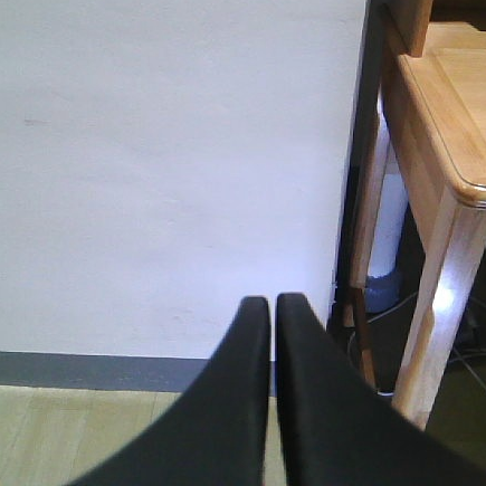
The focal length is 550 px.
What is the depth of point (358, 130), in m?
1.01
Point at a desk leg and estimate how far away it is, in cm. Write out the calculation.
Location: (460, 229)
Edge pixels: (417, 303), (460, 318)
Size in the image = √((460 - 417)² + (318 - 303)²) = 46 px
Real size ≈ 4.8 cm
Distance = focal length × real size / size in the image = 550 × 4.8 / 46 = 57.4 cm
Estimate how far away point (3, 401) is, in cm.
112.2
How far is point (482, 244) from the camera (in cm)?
53.5
